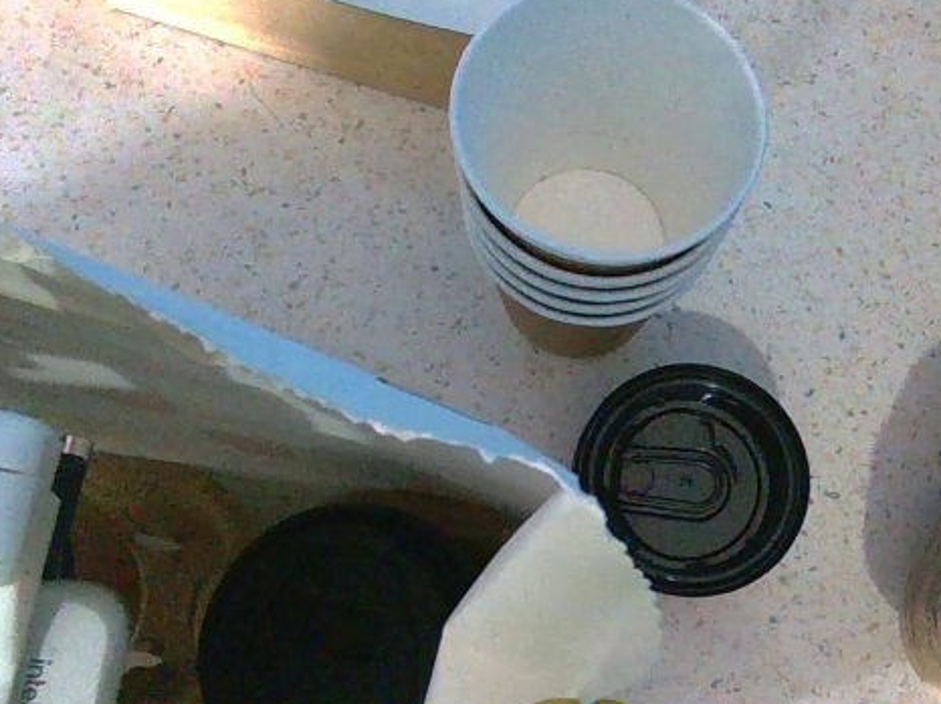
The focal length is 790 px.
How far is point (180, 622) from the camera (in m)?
0.32
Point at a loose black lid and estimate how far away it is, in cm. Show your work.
Position in the image: (691, 477)
Opposite edges: (637, 376), (763, 574)
Size in pixels = √((763 − 637)² + (574 − 376)²) = 235 px
True size ≈ 8.9 cm
Distance = focal length × true size / size in pixels = 790 × 8.9 / 235 = 29.9 cm
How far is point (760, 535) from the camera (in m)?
0.31
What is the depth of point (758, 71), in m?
0.39
